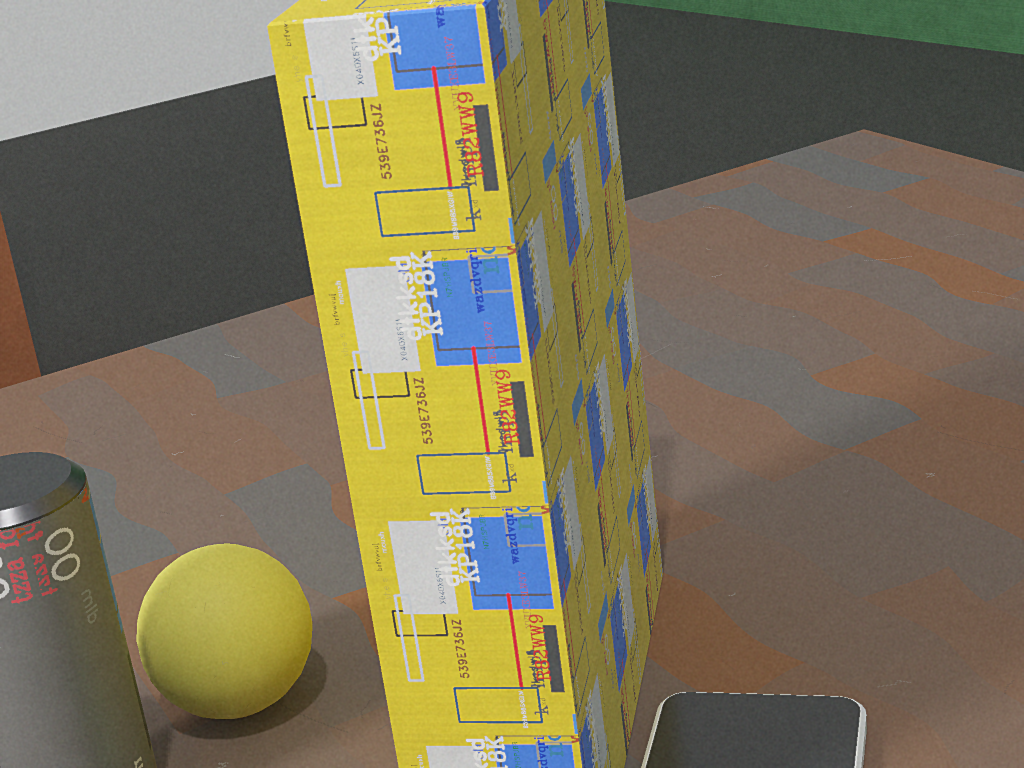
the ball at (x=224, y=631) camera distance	653 mm
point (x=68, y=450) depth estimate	947 mm
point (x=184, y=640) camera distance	654 mm
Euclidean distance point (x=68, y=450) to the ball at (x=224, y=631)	326 mm
